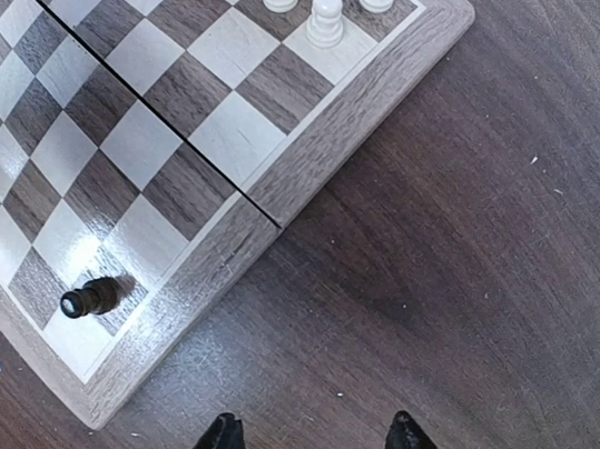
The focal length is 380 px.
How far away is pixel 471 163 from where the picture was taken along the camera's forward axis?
6.93 inches

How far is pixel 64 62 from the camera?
15.0cm

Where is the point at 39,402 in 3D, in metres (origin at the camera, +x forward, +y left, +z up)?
(0.178, 0.162, -0.110)

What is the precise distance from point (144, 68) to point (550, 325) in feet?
0.814

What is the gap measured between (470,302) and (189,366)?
146 millimetres

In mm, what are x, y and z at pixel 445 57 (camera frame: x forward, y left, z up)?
(176, -76, 88)

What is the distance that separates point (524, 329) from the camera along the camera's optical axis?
0.177 m

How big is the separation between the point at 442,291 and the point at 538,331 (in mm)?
68

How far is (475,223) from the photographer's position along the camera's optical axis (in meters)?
0.176

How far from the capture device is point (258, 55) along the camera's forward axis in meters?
0.150

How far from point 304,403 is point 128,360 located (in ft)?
0.292

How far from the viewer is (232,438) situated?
0.266 ft

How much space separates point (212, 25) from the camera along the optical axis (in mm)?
150

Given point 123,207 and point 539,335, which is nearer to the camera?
point 123,207

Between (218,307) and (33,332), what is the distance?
0.324ft

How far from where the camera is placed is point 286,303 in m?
0.177

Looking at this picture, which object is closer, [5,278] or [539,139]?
[5,278]

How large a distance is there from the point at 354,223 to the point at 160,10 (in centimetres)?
13.8

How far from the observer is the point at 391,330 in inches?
6.96

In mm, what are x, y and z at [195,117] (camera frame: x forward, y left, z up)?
(150, 44, 45)

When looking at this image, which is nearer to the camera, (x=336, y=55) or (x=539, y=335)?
(x=336, y=55)
